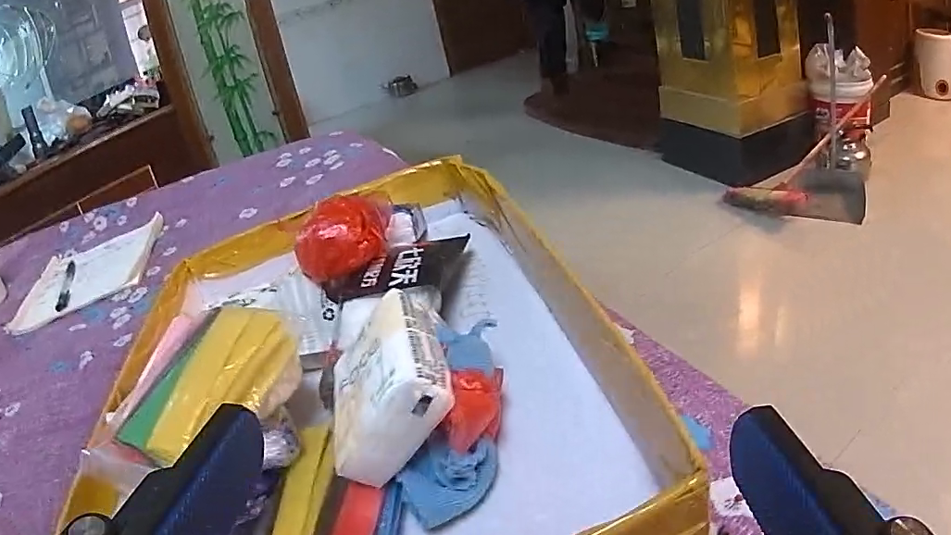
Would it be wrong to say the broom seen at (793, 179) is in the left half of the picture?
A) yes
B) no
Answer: A
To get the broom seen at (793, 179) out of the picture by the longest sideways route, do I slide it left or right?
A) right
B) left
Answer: B
